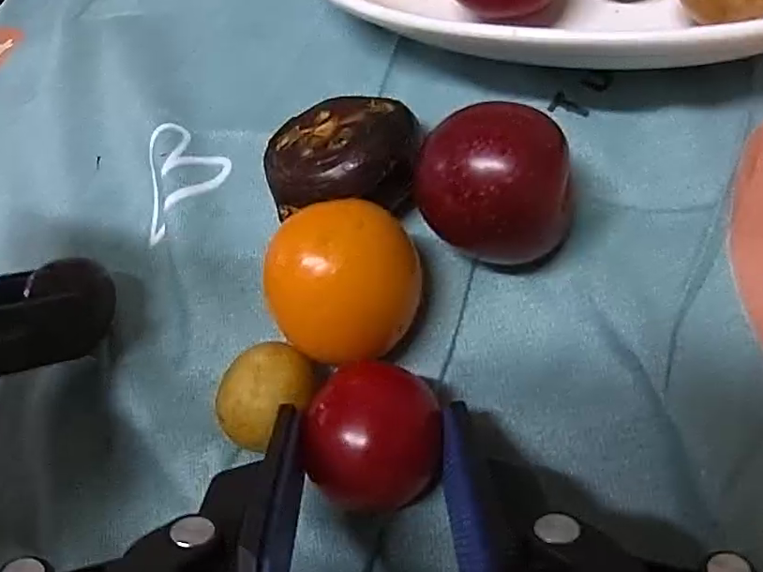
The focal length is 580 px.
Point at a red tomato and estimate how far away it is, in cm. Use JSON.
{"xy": [370, 434], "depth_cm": 11.0}
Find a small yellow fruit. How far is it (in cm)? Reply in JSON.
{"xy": [263, 394], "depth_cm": 12.7}
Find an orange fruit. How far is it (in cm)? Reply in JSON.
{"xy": [342, 279], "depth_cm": 12.4}
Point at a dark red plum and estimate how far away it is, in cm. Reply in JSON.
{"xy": [492, 181], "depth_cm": 12.2}
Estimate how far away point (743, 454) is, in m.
0.10
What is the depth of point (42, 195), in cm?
23.4
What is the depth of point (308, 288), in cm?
12.6
